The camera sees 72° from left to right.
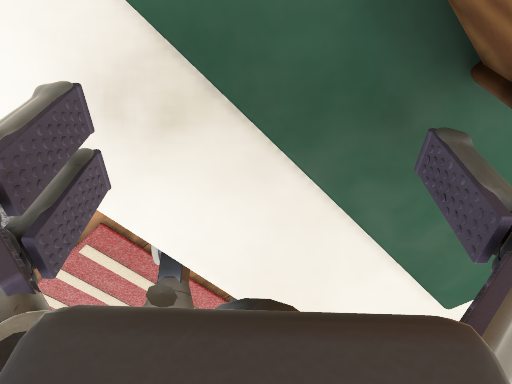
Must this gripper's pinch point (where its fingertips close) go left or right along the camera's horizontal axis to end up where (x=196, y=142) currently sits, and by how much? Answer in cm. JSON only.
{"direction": "left", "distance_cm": 3.0}

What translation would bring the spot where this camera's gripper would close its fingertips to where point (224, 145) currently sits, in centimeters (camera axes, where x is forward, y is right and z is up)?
(4.2, -1.7, 0.5)

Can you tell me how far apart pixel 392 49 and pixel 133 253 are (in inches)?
51.42

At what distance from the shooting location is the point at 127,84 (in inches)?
6.13

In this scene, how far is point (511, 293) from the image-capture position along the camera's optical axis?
7.0 cm

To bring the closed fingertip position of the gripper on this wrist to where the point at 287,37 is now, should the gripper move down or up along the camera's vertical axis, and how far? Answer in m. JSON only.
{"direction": "up", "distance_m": 0.042}

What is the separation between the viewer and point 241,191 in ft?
0.625

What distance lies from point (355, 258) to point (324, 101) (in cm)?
11.2

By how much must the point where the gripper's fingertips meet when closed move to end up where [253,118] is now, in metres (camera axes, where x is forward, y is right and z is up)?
(0.024, -0.002, 0.015)

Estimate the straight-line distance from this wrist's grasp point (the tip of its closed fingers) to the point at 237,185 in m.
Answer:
0.059

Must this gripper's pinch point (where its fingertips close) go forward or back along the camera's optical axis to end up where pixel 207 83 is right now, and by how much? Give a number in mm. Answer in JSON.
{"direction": "forward", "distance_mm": 23}

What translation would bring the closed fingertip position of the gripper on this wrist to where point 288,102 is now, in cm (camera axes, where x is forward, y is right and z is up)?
(1.9, 1.3, 2.1)

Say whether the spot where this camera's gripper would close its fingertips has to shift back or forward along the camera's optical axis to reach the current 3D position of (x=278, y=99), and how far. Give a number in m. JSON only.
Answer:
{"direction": "forward", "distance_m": 0.019}

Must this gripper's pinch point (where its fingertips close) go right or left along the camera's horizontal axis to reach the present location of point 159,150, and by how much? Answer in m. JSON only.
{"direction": "left", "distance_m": 0.050}

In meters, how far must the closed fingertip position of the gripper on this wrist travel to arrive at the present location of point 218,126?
0.043

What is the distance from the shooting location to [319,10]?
12.9 centimetres

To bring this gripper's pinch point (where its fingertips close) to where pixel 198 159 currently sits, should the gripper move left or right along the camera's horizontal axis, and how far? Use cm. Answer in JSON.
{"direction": "left", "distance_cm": 3.0}

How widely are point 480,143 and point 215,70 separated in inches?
4.87

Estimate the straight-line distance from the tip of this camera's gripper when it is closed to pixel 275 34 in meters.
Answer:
0.043

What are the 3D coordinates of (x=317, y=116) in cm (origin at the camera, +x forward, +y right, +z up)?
(15.4, 2.7, 3.3)
